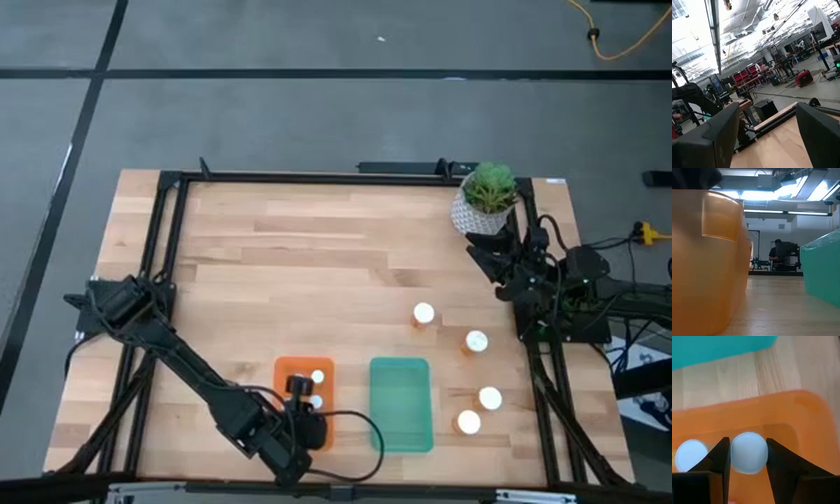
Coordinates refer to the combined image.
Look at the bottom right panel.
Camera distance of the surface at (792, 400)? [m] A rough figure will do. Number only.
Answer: 0.17
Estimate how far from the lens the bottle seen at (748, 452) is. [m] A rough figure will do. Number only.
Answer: 0.09
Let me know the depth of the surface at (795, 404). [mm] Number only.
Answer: 173
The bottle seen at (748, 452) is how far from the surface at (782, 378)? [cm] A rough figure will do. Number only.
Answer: 11
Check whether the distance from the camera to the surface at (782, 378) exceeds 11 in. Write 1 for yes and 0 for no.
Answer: 0
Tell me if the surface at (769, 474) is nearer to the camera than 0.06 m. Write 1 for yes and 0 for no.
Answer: 0
